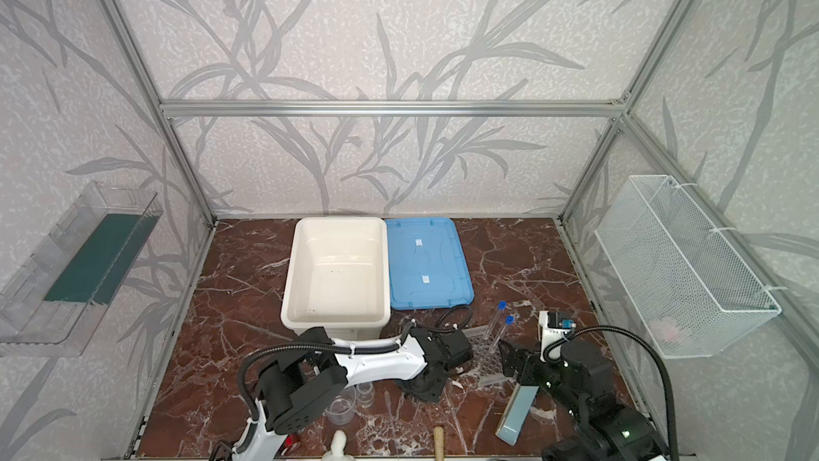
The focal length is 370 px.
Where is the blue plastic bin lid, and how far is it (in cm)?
(437, 275), 108.0 cm
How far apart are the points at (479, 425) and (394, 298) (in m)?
0.373
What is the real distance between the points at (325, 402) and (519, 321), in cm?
67.7
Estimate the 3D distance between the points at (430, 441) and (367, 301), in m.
0.376
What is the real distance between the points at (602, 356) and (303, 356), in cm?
43.7
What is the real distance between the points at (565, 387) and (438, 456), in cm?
31.6
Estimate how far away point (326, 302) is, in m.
1.024
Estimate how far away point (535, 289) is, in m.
1.065
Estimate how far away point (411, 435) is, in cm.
81.4
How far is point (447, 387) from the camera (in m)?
0.883
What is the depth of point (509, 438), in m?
0.785
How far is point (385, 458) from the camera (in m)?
0.788
